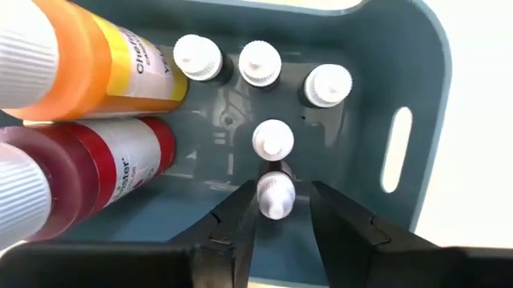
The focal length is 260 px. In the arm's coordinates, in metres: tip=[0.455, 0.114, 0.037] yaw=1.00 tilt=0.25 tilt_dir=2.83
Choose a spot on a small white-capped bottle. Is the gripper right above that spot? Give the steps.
Small white-capped bottle: at (275, 194)
Where the gripper would land: (282, 191)
Error right in the picture ~ -0.003 m
Error up in the picture ~ -0.001 m
Picture right, in the arm's axes = (cos(yaw), sin(yaw)) = (cos(1.00), sin(1.00)) = (0.540, 0.841)
Picture up, in the arm's axes = (-sin(yaw), cos(yaw)) = (-0.841, 0.540)
Move = error right * picture right + error up * picture up = -0.003 * (0.540, 0.841) + (-0.001) * (-0.841, 0.540) = (-0.001, -0.003) m
Target = tip + move = (0.455, 0.114) + (-0.001, -0.003) = (0.454, 0.111) m
Length of the move = sqrt((-0.001)**2 + (-0.003)**2) = 0.003 m
Lined up (within 0.02 m)? 0.003 < 0.02, so yes
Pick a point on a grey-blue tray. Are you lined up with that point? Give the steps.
Grey-blue tray: at (424, 80)
Where the gripper would land: (282, 191)
Error right in the picture ~ 0.048 m
Error up in the picture ~ 0.042 m
Picture right, in the arm's axes = (cos(yaw), sin(yaw)) = (cos(1.00), sin(1.00)) = (0.540, 0.841)
Picture up, in the arm's axes = (-sin(yaw), cos(yaw)) = (-0.841, 0.540)
Move = error right * picture right + error up * picture up = 0.048 * (0.540, 0.841) + 0.042 * (-0.841, 0.540) = (-0.009, 0.063) m
Target = tip + move = (0.455, 0.114) + (-0.009, 0.063) = (0.446, 0.177) m
Length of the move = sqrt((-0.009)**2 + 0.063**2) = 0.064 m
Lined up (within 0.02 m)? 0.064 >= 0.02, so no
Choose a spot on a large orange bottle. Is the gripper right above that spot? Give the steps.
Large orange bottle: at (104, 55)
Where the gripper would land: (282, 191)
Error right in the picture ~ -0.050 m
Error up in the picture ~ 0.049 m
Picture right, in the arm's axes = (cos(yaw), sin(yaw)) = (cos(1.00), sin(1.00)) = (0.540, 0.841)
Picture up, in the arm's axes = (-sin(yaw), cos(yaw)) = (-0.841, 0.540)
Move = error right * picture right + error up * picture up = -0.050 * (0.540, 0.841) + 0.049 * (-0.841, 0.540) = (-0.068, -0.016) m
Target = tip + move = (0.455, 0.114) + (-0.068, -0.016) = (0.387, 0.098) m
Length of the move = sqrt((-0.068)**2 + (-0.016)**2) = 0.070 m
Lined up (within 0.02 m)? 0.070 >= 0.02, so no
